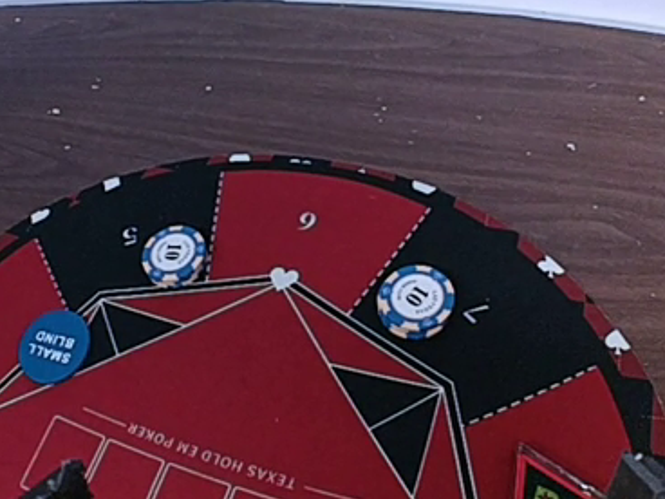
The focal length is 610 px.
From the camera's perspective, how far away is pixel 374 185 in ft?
1.27

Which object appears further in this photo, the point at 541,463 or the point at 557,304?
the point at 557,304

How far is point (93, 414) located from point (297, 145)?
0.22m

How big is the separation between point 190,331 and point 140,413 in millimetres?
55

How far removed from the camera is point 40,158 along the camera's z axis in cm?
44.4

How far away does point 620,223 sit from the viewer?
352 millimetres

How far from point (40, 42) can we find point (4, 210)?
0.24m

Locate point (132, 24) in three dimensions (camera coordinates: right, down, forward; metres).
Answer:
(-0.198, -0.216, 0.551)

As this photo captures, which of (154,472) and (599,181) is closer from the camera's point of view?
(154,472)

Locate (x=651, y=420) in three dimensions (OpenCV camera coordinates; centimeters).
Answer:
(16.0, 9.0, 27.6)

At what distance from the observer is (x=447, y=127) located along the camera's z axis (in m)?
0.42

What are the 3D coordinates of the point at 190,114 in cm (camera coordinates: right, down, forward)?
(-10.9, -10.2, 45.5)

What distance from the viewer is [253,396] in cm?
31.1

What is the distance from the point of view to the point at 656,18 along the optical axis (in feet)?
1.58

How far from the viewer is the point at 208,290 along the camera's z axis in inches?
13.91

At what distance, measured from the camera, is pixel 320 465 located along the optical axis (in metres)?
0.28

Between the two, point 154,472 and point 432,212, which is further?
point 432,212

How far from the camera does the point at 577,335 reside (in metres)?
0.31

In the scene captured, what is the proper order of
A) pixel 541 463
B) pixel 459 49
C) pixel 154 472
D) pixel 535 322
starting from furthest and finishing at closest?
1. pixel 459 49
2. pixel 535 322
3. pixel 154 472
4. pixel 541 463

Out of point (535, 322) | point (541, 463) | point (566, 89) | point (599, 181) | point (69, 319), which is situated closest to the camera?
point (541, 463)

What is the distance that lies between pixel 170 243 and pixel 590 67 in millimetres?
343

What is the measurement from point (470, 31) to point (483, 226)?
0.21m

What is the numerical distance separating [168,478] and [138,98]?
0.31 m
